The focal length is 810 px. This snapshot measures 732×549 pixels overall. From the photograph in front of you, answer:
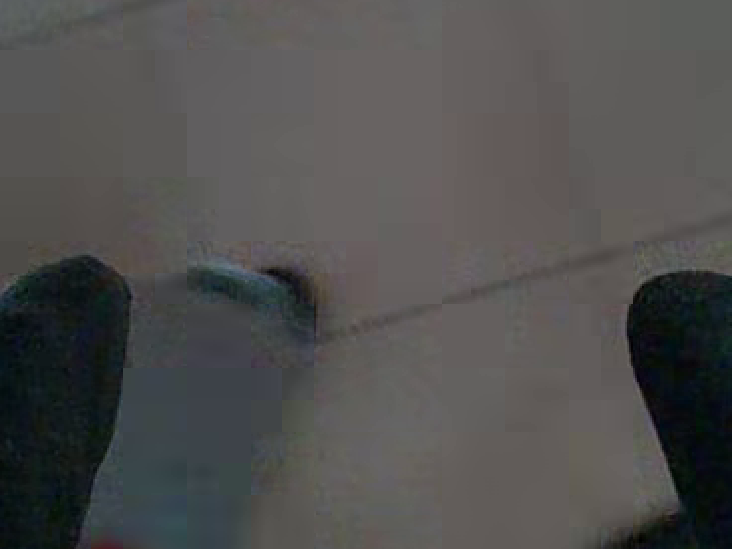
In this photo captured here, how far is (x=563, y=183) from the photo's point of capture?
0.629 metres

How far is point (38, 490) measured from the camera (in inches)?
2.84

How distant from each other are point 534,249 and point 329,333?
170 mm

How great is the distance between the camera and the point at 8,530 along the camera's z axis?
0.218ft

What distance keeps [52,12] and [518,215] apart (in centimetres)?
38.7

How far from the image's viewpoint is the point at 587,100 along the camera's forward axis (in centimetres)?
62.8

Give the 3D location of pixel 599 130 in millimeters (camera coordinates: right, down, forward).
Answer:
(178, -111, 629)

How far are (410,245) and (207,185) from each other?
16.2 cm

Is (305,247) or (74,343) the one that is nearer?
(74,343)

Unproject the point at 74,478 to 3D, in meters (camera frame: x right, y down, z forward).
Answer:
(-0.030, 0.021, 0.081)

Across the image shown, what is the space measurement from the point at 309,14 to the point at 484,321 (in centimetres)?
27.0

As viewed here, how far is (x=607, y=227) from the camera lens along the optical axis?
631 mm

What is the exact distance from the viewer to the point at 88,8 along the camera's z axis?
0.596m

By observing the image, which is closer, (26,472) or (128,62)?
(26,472)

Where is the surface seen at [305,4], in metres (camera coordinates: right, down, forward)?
(-0.047, -0.206, 0.610)

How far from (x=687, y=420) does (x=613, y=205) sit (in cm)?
56.8

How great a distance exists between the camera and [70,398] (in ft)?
0.263

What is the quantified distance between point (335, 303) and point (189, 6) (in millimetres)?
252

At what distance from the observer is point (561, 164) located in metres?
0.629

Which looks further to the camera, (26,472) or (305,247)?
(305,247)

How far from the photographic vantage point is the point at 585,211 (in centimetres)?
63.0
